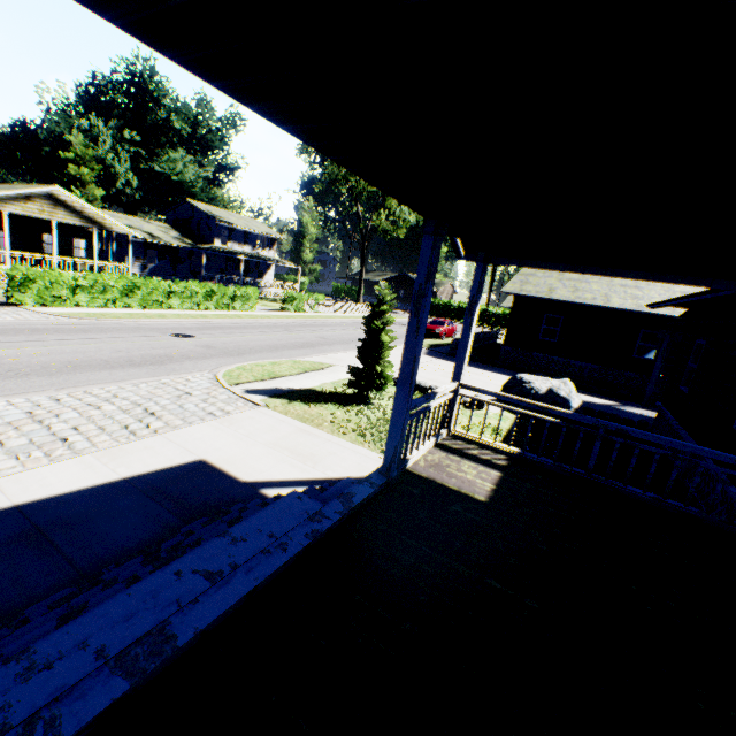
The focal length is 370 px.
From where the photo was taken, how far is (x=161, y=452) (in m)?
6.90

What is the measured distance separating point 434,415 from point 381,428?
3.56 m

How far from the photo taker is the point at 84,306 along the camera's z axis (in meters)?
19.6

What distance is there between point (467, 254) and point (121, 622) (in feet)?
23.4

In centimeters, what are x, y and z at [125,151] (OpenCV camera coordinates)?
(-3437, -3078, 5225)

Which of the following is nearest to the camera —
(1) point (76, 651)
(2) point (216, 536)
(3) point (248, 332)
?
(1) point (76, 651)

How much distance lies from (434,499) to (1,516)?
5.64 meters

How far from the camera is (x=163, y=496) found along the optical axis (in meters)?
5.68

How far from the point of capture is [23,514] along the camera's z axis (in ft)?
16.0

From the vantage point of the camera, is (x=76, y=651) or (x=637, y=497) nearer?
(x=76, y=651)

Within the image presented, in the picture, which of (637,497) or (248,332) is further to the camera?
(248,332)

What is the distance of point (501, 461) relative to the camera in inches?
253

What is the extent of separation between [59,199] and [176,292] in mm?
11299

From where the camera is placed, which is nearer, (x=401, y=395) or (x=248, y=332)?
(x=401, y=395)

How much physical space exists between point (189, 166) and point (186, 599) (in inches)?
2354

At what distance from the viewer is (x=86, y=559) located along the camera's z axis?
434cm

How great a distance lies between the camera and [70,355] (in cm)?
1155

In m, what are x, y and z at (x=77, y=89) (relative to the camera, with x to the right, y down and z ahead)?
(-39.92, -38.34, 50.59)

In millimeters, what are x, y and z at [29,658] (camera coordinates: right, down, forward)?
(-2087, 1789, 2268)

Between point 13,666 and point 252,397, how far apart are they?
8.19 metres

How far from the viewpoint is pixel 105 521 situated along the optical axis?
4.98m

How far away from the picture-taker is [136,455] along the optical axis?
6652mm

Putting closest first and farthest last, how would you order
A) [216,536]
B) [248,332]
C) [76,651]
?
[76,651], [216,536], [248,332]
